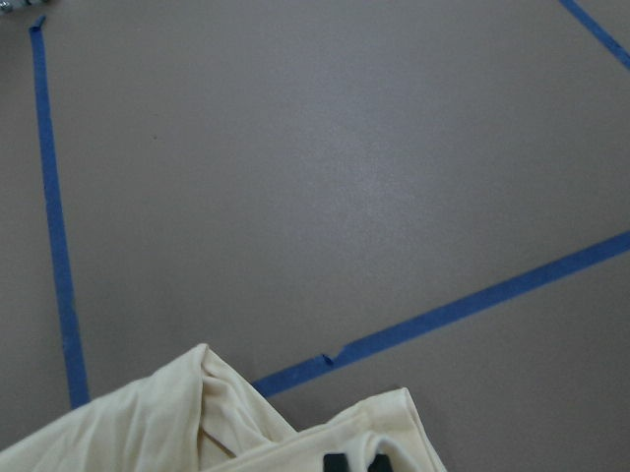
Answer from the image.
The scene depth at the spot at column 285, row 30 is 0.359 m.
The camera sees the spot at column 24, row 239 at a depth of 0.288 m.
From the lens, the spot at column 173, row 282 is about 0.266 m away.
Subtracting the depth of the spot at column 133, row 390 from that of the spot at column 467, row 116 gives 0.077 m.
